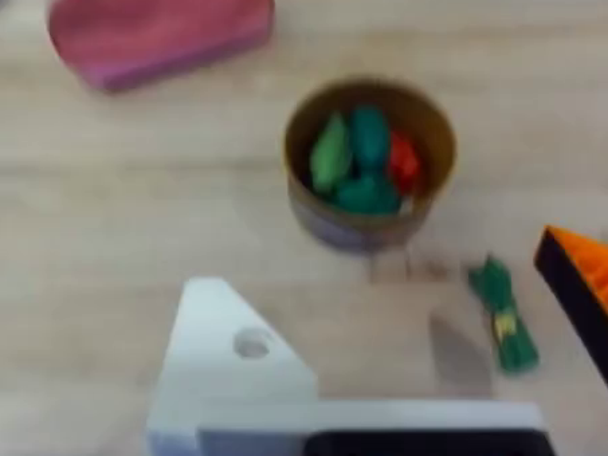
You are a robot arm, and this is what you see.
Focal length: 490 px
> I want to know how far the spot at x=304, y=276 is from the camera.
The spot at x=304, y=276 sits about 17.8 inches away.
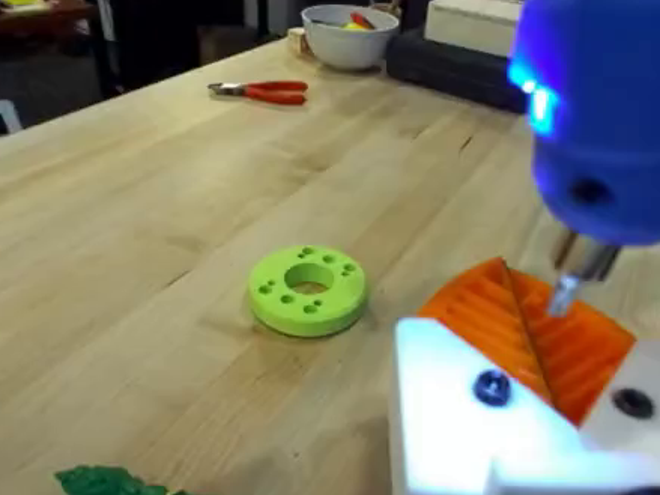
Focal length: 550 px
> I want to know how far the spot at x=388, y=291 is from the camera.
The spot at x=388, y=291 sits about 17.3 inches away.
